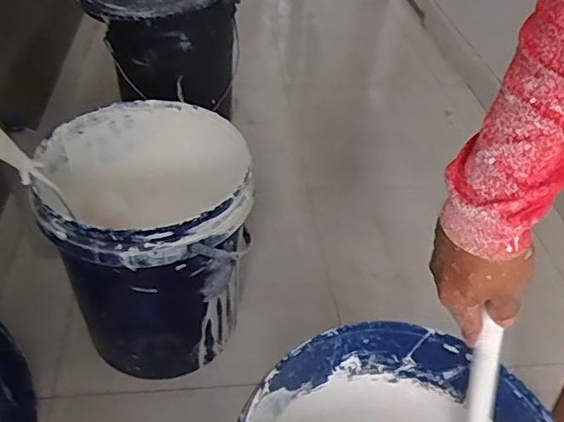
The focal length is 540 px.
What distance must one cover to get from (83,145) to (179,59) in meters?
0.40

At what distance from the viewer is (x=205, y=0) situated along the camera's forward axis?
111.6 centimetres

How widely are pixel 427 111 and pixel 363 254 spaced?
95.1 centimetres

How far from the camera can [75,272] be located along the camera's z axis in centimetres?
75.5

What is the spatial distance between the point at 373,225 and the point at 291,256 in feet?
0.76

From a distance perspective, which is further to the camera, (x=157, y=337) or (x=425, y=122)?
(x=425, y=122)

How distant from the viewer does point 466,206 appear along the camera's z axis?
0.35 m

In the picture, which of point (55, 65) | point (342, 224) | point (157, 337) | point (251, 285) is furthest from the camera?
point (55, 65)

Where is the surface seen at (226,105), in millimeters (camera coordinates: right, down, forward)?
(-137, -261, 1332)

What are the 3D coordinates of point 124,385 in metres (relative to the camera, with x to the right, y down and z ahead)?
(-0.263, 0.293, 0.907)

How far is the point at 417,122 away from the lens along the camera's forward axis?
75.49 inches

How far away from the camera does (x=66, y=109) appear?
1505 mm

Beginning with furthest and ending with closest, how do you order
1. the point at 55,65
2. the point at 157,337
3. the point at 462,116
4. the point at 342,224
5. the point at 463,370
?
the point at 462,116 > the point at 55,65 > the point at 342,224 > the point at 157,337 > the point at 463,370

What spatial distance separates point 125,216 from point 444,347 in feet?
1.98

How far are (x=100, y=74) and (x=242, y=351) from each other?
1047 millimetres

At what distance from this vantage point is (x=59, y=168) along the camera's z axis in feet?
2.71

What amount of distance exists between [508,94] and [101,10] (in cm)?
95.9

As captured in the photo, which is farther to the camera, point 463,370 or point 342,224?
point 342,224

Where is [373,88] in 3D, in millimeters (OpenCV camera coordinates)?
(340, -457, 2011)

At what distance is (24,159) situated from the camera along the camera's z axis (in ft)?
2.31

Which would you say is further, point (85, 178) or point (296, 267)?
point (296, 267)

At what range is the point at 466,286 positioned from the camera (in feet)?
1.29

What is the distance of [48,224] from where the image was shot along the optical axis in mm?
693
